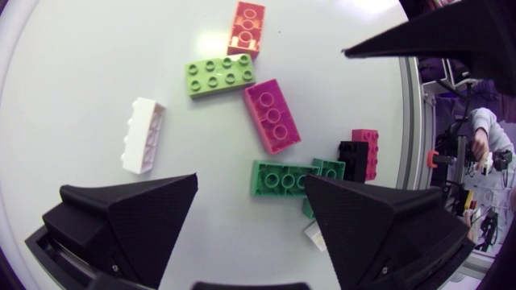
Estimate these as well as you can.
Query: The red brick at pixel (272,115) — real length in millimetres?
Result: 64 mm.
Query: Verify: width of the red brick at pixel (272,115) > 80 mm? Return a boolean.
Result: False
